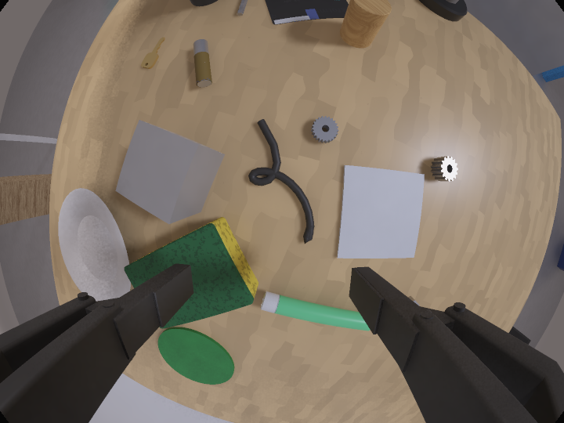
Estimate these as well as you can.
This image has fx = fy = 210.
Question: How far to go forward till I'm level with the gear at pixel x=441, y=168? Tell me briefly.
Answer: Roughly 5.1 centimeters ahead of the tips.

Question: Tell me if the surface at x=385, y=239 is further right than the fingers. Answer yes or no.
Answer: yes

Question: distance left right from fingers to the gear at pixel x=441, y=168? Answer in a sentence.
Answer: My estimate is 14.8 centimeters to the right.

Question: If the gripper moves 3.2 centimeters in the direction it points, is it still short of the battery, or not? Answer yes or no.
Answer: yes

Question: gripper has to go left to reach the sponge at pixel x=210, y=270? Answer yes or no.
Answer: yes

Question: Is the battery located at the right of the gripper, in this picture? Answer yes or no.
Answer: no

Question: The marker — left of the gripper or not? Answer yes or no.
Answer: no

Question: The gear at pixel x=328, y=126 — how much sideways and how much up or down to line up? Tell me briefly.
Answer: Approximately 4.3 centimeters to the right and 10.1 centimeters up.

